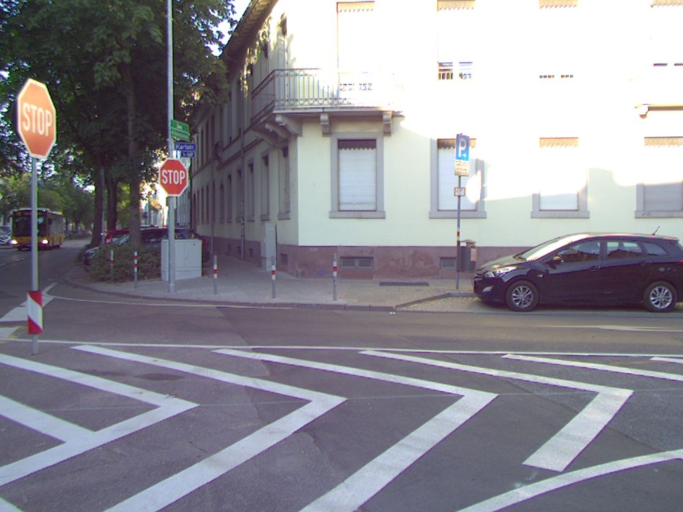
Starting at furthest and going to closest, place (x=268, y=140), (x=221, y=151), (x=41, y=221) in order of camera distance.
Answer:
(x=41, y=221), (x=221, y=151), (x=268, y=140)

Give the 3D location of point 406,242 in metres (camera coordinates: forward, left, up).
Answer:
(17.83, -1.75, 0.36)

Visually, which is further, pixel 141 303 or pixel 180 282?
pixel 180 282

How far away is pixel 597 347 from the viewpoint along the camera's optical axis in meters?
8.55

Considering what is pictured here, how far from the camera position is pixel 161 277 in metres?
18.8

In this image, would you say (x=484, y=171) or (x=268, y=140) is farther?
(x=268, y=140)

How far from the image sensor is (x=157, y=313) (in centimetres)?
1206

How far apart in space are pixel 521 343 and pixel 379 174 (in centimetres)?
958

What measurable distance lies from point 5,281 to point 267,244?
799cm

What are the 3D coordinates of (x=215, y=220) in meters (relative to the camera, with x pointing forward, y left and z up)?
(34.71, 6.64, 1.83)

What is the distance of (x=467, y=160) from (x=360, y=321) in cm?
815

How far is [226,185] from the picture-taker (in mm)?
30780

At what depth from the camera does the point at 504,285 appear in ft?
43.4

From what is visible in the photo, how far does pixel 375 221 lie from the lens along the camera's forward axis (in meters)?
17.8

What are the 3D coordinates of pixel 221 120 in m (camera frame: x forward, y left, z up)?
(32.66, 5.97, 6.50)

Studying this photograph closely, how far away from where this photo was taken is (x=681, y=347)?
27.9 ft

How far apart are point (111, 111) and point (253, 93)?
16.1 ft

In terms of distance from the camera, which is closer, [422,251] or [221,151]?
[422,251]

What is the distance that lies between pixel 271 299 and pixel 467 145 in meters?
5.86

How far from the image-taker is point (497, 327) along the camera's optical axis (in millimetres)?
10316

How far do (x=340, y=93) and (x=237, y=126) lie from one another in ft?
35.0

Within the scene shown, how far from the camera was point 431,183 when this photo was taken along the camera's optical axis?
1768cm

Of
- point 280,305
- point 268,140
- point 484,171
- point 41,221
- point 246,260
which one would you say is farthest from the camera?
point 41,221
